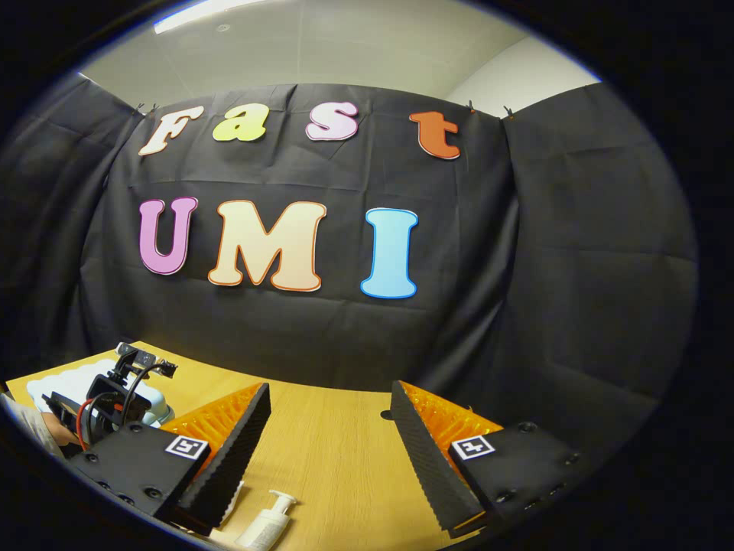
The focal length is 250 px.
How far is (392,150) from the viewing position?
767 millimetres

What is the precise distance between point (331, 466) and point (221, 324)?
59.5 cm

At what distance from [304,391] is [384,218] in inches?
25.74

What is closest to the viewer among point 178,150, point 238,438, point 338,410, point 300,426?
point 238,438

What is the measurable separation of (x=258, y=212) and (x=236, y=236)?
0.11 metres

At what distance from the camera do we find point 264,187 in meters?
0.71

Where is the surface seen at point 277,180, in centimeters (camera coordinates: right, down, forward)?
(-28.9, -36.9, 72.4)

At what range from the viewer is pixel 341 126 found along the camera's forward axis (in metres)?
0.76

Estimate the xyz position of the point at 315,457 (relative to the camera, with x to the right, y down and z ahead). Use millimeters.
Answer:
(-88, 420, 356)

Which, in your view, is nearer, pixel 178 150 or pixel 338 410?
pixel 338 410

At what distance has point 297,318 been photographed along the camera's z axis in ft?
2.34

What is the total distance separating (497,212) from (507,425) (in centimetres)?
86.0

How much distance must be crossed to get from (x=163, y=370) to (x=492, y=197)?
1034mm

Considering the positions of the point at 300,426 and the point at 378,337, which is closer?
the point at 300,426

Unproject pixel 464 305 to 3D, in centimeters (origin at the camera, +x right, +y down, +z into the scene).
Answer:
(33.0, 11.1, 76.7)

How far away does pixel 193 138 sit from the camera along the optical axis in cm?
65.6

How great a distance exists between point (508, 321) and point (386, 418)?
1.772 feet

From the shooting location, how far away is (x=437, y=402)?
0.377ft

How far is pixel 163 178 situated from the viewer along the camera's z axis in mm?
635

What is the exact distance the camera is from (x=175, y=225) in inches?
25.42

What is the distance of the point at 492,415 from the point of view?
68.4 cm

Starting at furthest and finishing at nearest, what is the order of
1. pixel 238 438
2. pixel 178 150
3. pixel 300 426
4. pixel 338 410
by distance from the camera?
pixel 178 150, pixel 338 410, pixel 300 426, pixel 238 438
